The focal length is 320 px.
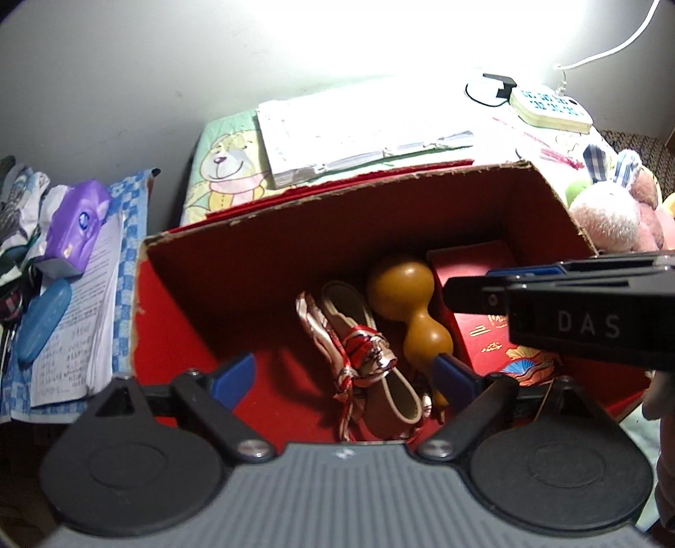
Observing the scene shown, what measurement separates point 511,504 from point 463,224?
0.24m

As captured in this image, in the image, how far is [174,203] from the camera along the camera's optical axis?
2.091 feet

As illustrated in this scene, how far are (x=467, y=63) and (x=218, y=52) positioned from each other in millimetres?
479

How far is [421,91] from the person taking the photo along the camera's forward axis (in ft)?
1.56

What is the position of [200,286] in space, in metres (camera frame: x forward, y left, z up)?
(0.234, 0.120, -0.004)

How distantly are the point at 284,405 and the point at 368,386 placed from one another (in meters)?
0.08

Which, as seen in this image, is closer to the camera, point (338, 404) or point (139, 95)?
point (338, 404)

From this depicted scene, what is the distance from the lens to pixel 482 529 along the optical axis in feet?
0.12

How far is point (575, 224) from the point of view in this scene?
0.567 ft

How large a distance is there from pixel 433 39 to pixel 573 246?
1.658 ft

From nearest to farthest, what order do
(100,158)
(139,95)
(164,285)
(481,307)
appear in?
(481,307)
(164,285)
(139,95)
(100,158)

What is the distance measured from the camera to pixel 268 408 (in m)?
0.25

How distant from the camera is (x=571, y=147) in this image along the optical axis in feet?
1.38

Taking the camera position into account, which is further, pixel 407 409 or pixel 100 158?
pixel 100 158

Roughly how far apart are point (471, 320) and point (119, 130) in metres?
0.67

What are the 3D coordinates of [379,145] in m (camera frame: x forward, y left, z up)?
(0.391, -0.043, 0.180)

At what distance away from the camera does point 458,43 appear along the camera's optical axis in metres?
0.46

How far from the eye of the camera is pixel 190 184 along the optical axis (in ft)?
1.35

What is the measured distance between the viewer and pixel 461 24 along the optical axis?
41.5 centimetres

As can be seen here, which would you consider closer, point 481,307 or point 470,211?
point 481,307

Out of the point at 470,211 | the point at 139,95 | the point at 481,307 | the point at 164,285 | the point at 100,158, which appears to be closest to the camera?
the point at 481,307

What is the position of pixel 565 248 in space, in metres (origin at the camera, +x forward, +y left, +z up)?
(0.190, -0.161, 0.024)

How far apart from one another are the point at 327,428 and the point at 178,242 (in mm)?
184
